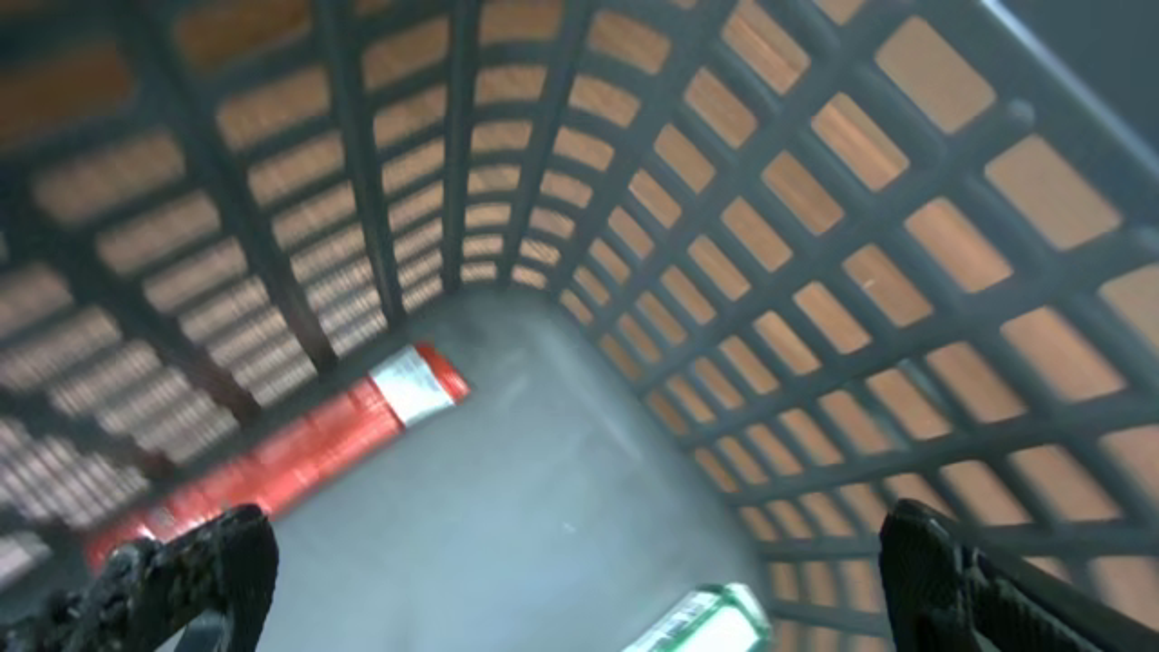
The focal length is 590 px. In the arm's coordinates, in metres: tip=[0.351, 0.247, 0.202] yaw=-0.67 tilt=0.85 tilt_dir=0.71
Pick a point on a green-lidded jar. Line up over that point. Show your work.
Green-lidded jar: pixel (714, 623)
Going straight down, the gripper lands at: (489, 549)
Gap right in the picture: about 0.093 m
Gap up in the picture: about -0.029 m
Picture right, in the arm's axes = (cos(yaw), sin(yaw)) = (cos(-0.67), sin(-0.67)) = (0.784, -0.621)
Picture up, in the arm's axes = (-sin(yaw), cos(yaw)) = (0.621, 0.784)
Move = gap right * picture right + gap up * picture up = 0.093 * (0.784, -0.621) + (-0.029) * (0.621, 0.784) = (0.055, -0.080) m
Target = tip + move = (0.351, 0.247) + (0.055, -0.080) = (0.406, 0.167) m
Distance to move = sqrt(0.055^2 + (-0.080)^2) = 0.097 m
Lined up before the move (within 0.02 m)? 0.097 >= 0.02, so no
